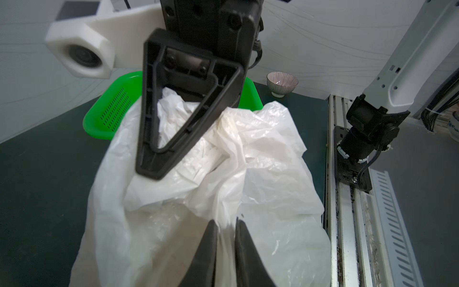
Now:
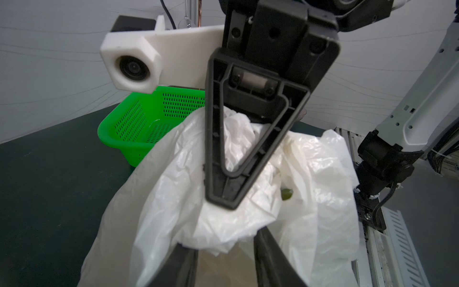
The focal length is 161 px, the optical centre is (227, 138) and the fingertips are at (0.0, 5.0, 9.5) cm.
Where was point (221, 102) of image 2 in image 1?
[154, 85]
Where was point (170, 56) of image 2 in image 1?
[118, 40]
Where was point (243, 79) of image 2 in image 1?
[181, 59]
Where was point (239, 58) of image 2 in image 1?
[173, 39]
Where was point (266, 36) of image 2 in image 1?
[192, 14]
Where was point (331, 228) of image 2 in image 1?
[276, 188]
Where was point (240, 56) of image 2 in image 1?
[176, 36]
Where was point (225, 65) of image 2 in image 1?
[158, 47]
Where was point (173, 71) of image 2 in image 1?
[126, 54]
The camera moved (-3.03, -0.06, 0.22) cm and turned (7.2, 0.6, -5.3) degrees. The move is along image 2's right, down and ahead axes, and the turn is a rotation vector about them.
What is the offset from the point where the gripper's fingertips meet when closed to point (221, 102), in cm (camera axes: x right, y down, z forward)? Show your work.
Same point in image 1: (154, 85)
Lens distortion: small
Without the rotation = (154, 85) rotated by (-7.2, -0.6, 5.3) degrees = (159, 100)
Shift in x = 159 - 221 = -62 px
Pixels from centre = 159 - 227 = -68 px
Depth = (focal length × move right - pixels from centre × move ahead) / shift = (161 × (-3.03) - (-68) × 0.22) / (-62) = (-487.83 - (-14.96)) / (-62) = -472.87 / (-62) = 7.6 cm
Right of the camera = (x - centre x) × depth / focal length = (221 - 227) × 7.6 / 161 = -0.3 cm
Down from the camera = (y - centre y) × depth / focal length = (102 - 138) × 7.6 / 161 = -1.7 cm
Offset = (right, down, depth) - fingertips = (-0.3, -1.7, 7.6) - (0.0, 5.0, 9.5) = (-0.3, -6.7, -1.9) cm
Would closing now pinch that exact spot? no
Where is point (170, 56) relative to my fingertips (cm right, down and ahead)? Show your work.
Same point in image 1: (118, 40)
Lens distortion: small
Without the rotation = (118, 40) rotated by (-7.2, -0.6, 5.3) degrees = (131, 56)
Shift in x = 131 - 170 = -39 px
Pixels from centre = 131 - 227 = -96 px
Depth = (focal length × move right - pixels from centre × move ahead) / shift = (161 × (-3.03) - (-96) × 0.22) / (-39) = (-487.83 - (-21.12)) / (-39) = -466.71 / (-39) = 12.0 cm
Right of the camera ≈ -4.2 cm
Down from the camera ≈ -5.7 cm
Offset = (right, down, depth) - fingertips = (-4.2, -5.7, 12.0) - (0.0, 5.0, 9.5) = (-4.2, -10.7, 2.5) cm
Would closing now pinch that exact spot? no
